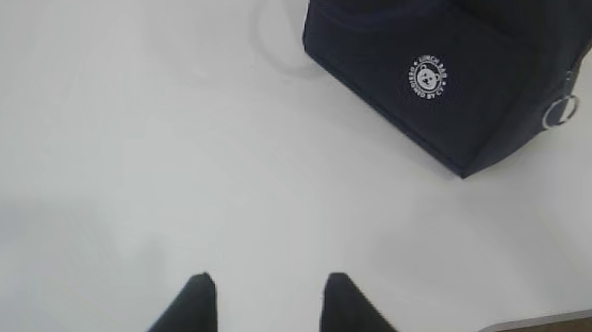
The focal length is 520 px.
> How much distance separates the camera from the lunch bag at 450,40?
38.4 cm.
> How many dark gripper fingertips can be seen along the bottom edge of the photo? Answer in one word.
Two
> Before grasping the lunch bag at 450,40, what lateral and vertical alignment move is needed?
13.6 cm to the right, then 2.5 cm up.
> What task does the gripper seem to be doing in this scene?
It seems to be moving over a white surface near a dark bag, perhaps to pick it up or move it.
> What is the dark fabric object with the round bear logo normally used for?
It is normally used for carrying a packed meal.
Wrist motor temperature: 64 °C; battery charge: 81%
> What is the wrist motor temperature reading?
The wrist motor temperature is 64 °C.
